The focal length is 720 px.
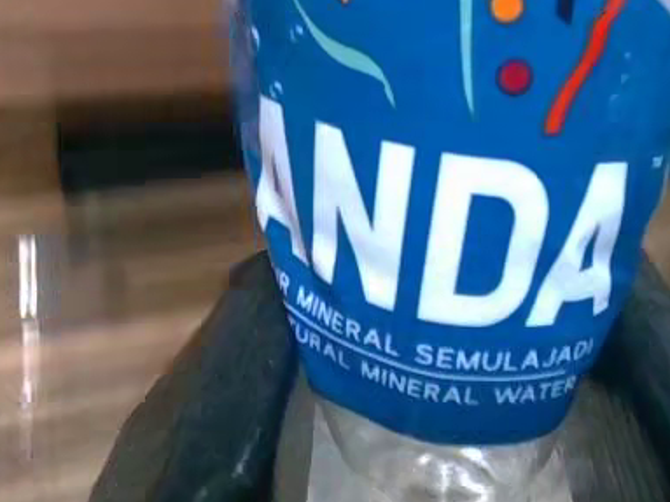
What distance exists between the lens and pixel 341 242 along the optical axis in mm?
64

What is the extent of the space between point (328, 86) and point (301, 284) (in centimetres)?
2.0

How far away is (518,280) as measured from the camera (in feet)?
0.202

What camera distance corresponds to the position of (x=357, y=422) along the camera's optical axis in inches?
2.90

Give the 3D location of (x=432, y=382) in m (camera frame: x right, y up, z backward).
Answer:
(0.009, -0.012, -0.067)

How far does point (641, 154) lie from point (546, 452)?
34 millimetres

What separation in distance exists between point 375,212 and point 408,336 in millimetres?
12

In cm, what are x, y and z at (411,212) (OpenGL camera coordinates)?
(0.7, 0.3, -6.0)

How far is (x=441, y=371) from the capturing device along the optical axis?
0.216 feet

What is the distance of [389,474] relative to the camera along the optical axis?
0.077 meters

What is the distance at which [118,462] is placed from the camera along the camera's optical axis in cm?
6.5

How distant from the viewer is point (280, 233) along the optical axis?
0.225 feet

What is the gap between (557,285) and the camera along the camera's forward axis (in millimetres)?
63

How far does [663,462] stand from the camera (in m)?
0.060

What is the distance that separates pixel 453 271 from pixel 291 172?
0.017 meters

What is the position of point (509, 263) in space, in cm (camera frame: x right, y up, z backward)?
(1.5, -0.1, -6.1)
